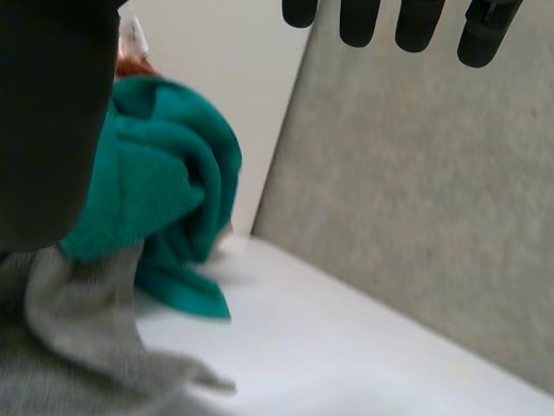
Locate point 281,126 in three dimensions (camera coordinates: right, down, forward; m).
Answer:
(0.010, -0.164, 0.837)

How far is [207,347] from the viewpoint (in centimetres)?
39.9

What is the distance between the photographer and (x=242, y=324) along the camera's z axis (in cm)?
45.8

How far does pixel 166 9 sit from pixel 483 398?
0.66m

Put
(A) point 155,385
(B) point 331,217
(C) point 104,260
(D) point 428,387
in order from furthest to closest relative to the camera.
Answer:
(B) point 331,217
(D) point 428,387
(C) point 104,260
(A) point 155,385

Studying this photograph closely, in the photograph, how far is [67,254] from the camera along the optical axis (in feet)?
1.01

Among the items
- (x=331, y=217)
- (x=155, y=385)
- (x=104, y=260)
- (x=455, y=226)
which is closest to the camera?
(x=155, y=385)

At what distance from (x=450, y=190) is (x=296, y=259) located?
0.29 meters

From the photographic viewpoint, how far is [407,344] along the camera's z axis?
0.54 meters

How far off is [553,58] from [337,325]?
432 mm

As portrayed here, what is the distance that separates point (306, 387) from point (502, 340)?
0.29m

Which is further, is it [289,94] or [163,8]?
[289,94]

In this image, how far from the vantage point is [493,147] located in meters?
0.56

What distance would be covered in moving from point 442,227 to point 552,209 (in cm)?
13.8

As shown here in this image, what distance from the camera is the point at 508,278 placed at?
1.731ft

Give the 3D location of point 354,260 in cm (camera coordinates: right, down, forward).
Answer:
(12.7, 8.6, 69.4)

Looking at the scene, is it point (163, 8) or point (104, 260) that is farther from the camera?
point (163, 8)

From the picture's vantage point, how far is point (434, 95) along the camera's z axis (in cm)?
62.3

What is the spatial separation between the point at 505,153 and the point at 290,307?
1.132 feet

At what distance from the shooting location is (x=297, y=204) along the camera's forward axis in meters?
0.80

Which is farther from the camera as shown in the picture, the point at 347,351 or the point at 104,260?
the point at 347,351

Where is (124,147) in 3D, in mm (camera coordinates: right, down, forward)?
(-121, -48, 332)

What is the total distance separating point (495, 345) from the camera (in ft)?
1.74
